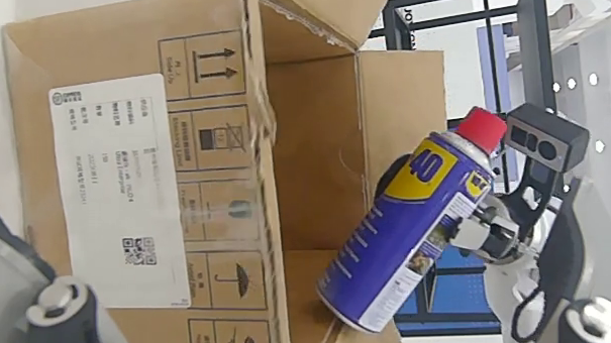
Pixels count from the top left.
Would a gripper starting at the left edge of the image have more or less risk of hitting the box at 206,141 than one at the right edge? More
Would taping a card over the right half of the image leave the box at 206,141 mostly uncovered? Yes
